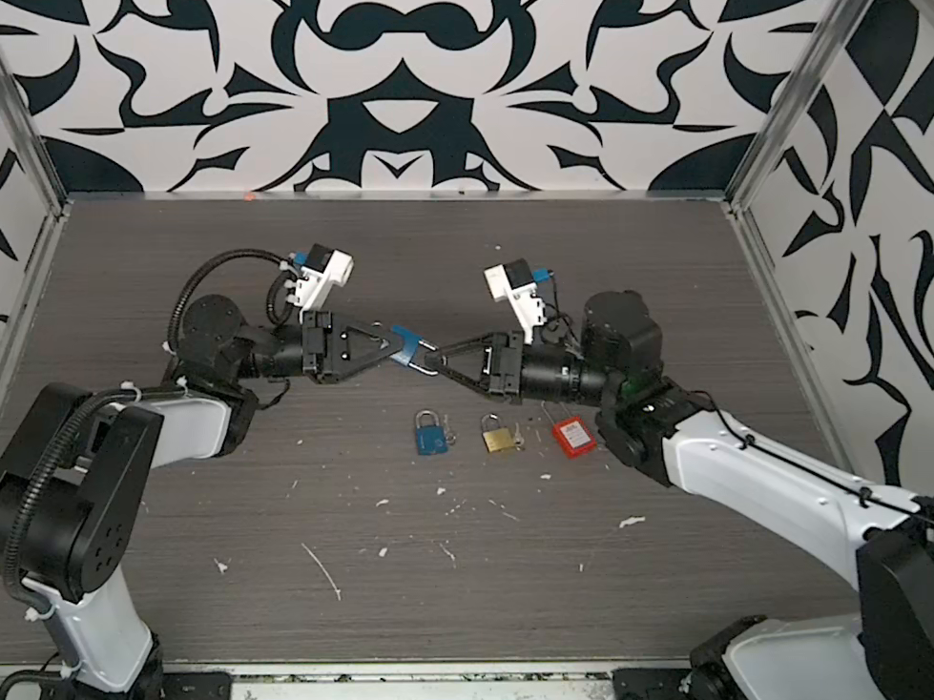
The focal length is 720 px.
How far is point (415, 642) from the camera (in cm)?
80.4
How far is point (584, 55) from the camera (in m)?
1.089
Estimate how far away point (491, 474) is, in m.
0.934
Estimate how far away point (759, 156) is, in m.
1.199
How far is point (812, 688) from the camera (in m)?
0.569
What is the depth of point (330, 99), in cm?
114.6
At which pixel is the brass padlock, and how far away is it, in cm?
(496, 437), 96.4 cm
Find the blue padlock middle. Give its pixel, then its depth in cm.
(432, 439), 95.0 cm
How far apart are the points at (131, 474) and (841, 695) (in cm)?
55.2
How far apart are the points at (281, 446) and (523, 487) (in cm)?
31.5
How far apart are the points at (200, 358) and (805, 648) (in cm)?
55.3
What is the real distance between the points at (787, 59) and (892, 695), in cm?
91.0
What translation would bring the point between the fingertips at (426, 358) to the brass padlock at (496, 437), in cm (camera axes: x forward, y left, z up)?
19.8, -11.0, -12.9
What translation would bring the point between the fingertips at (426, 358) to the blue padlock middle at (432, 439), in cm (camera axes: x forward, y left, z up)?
18.5, -2.3, -12.8
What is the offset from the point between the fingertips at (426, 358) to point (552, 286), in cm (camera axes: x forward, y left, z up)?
-1.2, -13.0, 7.6
